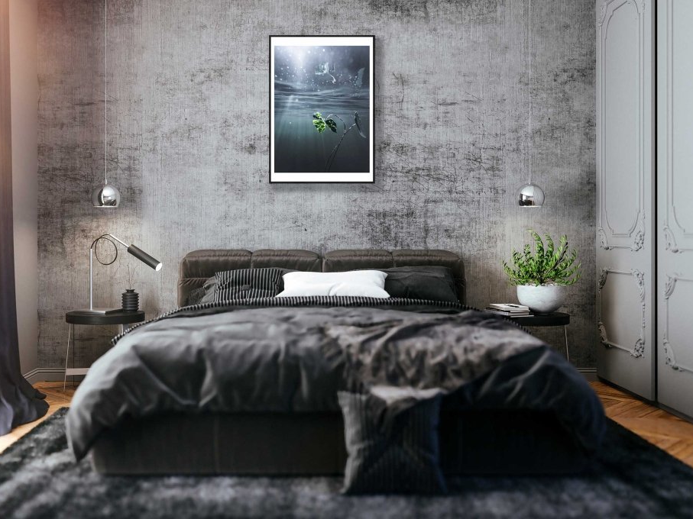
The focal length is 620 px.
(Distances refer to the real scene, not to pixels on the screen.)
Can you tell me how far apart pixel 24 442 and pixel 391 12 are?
3.68 meters

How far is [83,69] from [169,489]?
332 centimetres

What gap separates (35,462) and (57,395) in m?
1.53

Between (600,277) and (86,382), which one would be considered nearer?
(86,382)

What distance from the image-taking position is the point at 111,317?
394cm

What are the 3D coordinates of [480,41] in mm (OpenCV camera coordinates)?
(978, -1595, 4597)

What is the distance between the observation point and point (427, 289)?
3.93 meters

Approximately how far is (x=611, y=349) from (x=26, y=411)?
3.79 m

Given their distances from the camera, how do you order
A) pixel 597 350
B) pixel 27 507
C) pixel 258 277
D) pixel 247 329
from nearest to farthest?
pixel 27 507
pixel 247 329
pixel 258 277
pixel 597 350

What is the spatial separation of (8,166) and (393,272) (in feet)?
7.97

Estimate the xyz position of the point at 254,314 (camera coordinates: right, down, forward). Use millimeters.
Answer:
(-435, 262, 2908)

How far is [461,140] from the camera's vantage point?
4.60 meters

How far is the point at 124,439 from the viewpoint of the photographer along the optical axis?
237cm

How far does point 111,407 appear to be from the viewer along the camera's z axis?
7.46 ft

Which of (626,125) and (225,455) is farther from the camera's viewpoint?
(626,125)

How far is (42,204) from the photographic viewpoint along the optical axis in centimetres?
435

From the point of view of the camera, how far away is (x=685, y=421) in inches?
141

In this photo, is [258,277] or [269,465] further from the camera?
[258,277]

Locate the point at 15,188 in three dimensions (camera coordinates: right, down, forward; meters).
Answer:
(-2.20, -0.48, 3.99)

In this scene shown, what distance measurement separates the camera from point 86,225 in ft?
14.4

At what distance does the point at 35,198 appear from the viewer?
14.1 feet

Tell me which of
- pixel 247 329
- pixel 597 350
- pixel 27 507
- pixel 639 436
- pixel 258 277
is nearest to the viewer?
pixel 27 507

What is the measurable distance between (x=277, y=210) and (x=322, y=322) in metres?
1.92
